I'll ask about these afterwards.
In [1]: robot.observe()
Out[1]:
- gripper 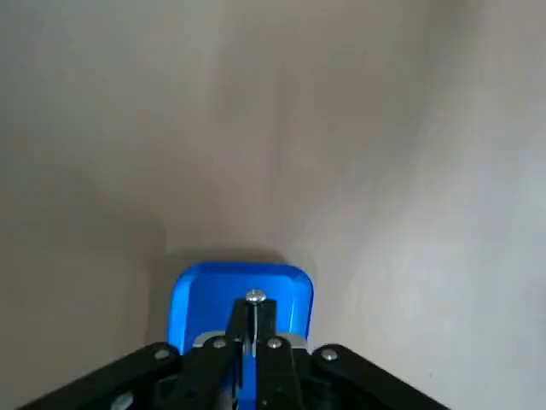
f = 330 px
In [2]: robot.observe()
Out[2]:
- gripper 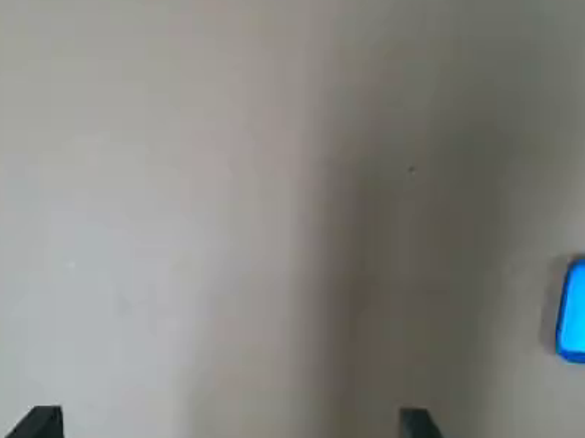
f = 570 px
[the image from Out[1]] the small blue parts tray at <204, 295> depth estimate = 19 cm.
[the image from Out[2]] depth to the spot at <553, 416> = 61 cm.
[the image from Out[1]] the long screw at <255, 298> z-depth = 15 cm.
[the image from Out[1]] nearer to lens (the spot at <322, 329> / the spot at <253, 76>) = The spot at <253, 76>.
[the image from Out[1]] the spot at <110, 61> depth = 17 cm.
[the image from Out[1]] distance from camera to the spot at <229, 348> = 11 cm.
